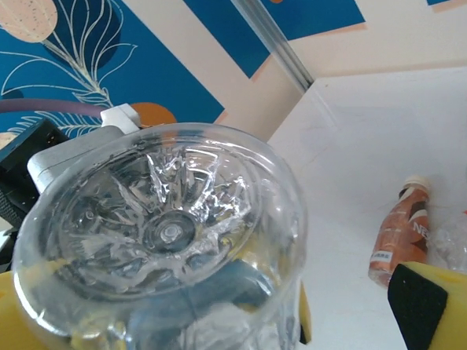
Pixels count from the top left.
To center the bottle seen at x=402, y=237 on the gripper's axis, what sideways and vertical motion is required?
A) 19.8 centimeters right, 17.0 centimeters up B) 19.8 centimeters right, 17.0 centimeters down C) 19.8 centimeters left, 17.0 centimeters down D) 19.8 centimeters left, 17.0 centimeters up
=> B)
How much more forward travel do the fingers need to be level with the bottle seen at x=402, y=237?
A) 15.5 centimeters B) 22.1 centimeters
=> B)
